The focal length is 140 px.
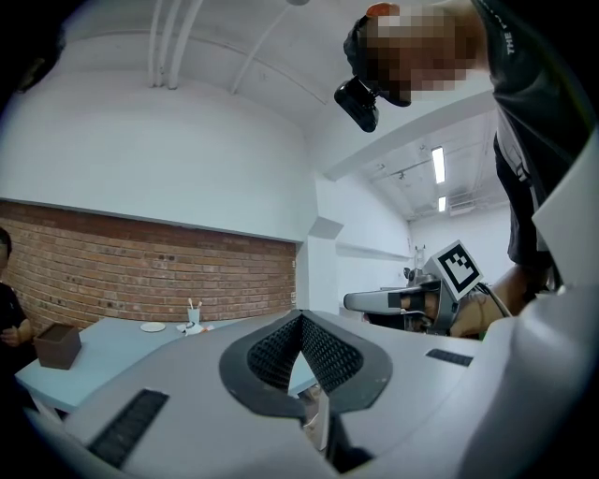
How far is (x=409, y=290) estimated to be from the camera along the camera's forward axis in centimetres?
14.6

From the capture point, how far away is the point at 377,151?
42.55 inches

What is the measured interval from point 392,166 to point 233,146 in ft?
9.357

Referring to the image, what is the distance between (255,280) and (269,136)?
4.908ft

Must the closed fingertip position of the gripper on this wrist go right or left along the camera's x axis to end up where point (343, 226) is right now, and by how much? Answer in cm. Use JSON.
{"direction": "right", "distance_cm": 45.2}

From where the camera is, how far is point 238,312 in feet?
3.258

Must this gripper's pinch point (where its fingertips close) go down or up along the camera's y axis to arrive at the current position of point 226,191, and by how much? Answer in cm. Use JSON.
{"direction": "up", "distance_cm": 43.1}

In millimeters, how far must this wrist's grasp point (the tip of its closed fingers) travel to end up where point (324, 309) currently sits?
1336

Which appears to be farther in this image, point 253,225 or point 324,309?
point 324,309

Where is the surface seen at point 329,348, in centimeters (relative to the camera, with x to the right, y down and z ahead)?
(1.9, 6.7, 7.5)

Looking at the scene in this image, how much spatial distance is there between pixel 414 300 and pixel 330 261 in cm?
133.0

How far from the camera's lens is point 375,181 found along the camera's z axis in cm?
280.4

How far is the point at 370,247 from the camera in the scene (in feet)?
7.407

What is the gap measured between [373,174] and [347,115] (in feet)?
5.721

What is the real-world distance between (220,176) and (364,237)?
2124 mm

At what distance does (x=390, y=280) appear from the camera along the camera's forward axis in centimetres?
296.1

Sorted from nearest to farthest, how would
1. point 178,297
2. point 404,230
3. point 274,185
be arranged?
point 178,297 < point 274,185 < point 404,230

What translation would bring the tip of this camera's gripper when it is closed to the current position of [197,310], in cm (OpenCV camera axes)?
(-66.2, 39.3, 63.5)

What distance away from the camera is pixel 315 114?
156.4 cm

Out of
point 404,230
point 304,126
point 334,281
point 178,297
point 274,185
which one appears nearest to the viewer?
point 178,297

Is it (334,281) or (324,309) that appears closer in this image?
(324,309)

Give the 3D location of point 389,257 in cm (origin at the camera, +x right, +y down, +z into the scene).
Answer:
(220.2, 41.2, 311.6)

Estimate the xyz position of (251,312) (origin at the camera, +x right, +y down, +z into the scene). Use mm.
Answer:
(-395, 583, 1057)

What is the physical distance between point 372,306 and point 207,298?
1093 millimetres

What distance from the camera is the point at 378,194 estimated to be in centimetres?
310.7

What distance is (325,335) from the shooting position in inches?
3.22

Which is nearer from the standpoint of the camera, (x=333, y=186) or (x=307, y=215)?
(x=307, y=215)
